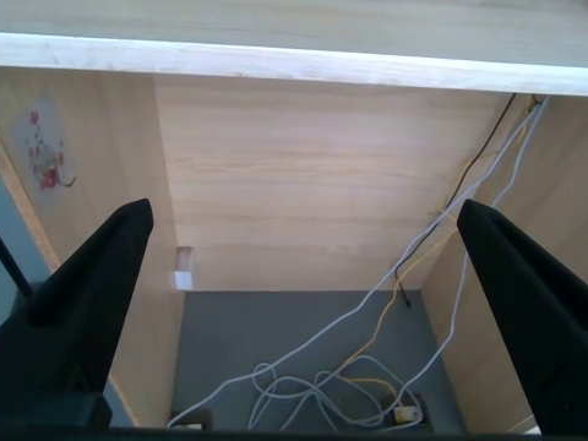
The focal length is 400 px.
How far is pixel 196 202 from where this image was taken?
3.105 ft

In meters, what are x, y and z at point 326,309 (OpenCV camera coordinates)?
(0.098, 0.266, 1.213)

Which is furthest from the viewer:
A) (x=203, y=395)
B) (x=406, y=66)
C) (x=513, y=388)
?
(x=203, y=395)

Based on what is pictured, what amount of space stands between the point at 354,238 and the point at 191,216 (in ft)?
1.40

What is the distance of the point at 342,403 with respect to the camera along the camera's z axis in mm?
1050

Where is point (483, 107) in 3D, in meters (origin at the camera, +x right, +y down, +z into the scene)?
(0.385, -0.229, 0.849)

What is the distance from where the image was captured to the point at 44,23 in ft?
0.67

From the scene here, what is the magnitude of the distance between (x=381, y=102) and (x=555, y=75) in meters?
0.61

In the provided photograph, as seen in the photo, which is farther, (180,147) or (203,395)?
(203,395)

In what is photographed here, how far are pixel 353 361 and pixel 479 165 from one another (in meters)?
0.60

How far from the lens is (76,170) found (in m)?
0.40

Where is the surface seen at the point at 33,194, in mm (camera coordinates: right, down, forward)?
(-200, -20, 309)

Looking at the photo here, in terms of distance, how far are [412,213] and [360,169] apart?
218 mm

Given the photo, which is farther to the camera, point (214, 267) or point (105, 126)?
point (214, 267)

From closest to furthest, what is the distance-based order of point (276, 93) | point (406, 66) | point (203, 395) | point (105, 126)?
point (406, 66) → point (105, 126) → point (276, 93) → point (203, 395)

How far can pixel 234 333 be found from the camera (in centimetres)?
113.5

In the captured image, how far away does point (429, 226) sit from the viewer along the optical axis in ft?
3.56

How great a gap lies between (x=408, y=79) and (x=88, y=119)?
1.148 ft

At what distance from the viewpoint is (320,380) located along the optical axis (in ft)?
3.55

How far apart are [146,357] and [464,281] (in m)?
0.78

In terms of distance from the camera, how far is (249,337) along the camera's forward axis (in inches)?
44.57

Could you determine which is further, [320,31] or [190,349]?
[190,349]

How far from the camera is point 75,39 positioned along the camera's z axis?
19.6cm
